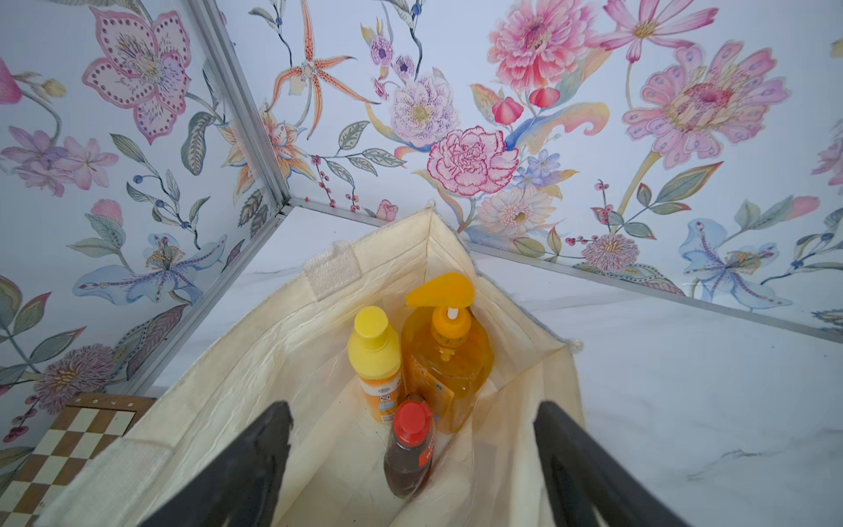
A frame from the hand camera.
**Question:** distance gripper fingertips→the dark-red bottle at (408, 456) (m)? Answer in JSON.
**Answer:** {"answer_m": 0.190}

